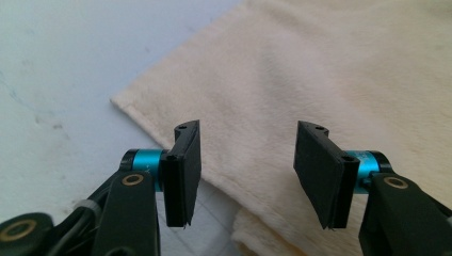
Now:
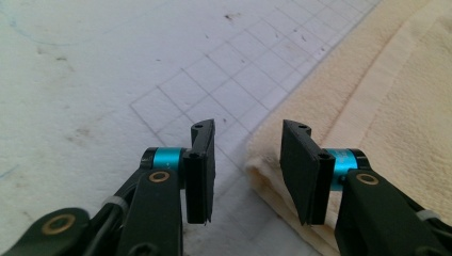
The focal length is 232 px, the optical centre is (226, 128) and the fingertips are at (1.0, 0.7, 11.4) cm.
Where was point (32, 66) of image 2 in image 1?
[30, 136]
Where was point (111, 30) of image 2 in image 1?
[104, 92]
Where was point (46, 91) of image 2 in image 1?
[43, 162]
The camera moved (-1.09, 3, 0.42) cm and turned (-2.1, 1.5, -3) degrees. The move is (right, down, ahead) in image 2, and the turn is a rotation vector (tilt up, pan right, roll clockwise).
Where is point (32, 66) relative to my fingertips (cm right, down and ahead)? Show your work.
In image 1: (30, 136)
Lens distortion: small
With the camera's turn undone = (30, 136) rotated by (2.1, -1.5, 3) degrees = (19, 117)
Parallax in y = 117 − 66 = 51 px
Pixels from centre = 117 − 128 = -11 px
Depth = (focal length × move down − pixels from centre × move ahead) ÷ parallax = (232 × 3 − (-11) × 0.42) ÷ 51 = (696 − (-4.62)) ÷ 51 = 700.62 ÷ 51 = 13.7 cm
Right of the camera = (x − centre x) × depth ÷ focal length = (32 − 226) × 13.7 ÷ 232 = -11.5 cm
Down from the camera = (y − centre y) × depth ÷ focal length = (66 − 128) × 13.7 ÷ 232 = -3.7 cm
From the fingertips = (right, down, depth) − fingertips = (-11.5, -3.7, 13.7) − (1.0, 0.7, 11.4) = (-12.5, -4.4, 2.3) cm
Between the fingers? no
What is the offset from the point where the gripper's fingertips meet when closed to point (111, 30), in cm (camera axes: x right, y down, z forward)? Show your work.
In image 1: (104, 92)
Lens distortion: small
With the camera's turn undone = (104, 92) rotated by (2.1, -1.5, 3) degrees = (98, 76)
Parallax in y = 76 − 30 = 46 px
Pixels from centre = 76 − 128 = -52 px
Depth = (focal length × move down − pixels from centre × move ahead) ÷ parallax = (232 × 3 − (-52) × 0.42) ÷ 46 = (696 − (-21.84)) ÷ 46 = 717.84 ÷ 46 = 15.6 cm
Right of the camera = (x − centre x) × depth ÷ focal length = (111 − 226) × 15.6 ÷ 232 = -7.7 cm
Down from the camera = (y − centre y) × depth ÷ focal length = (30 − 128) × 15.6 ÷ 232 = -6.6 cm
From the fingertips = (right, down, depth) − fingertips = (-7.7, -6.6, 15.6) − (1.0, 0.7, 11.4) = (-8.7, -7.3, 4.2) cm
Between the fingers? no
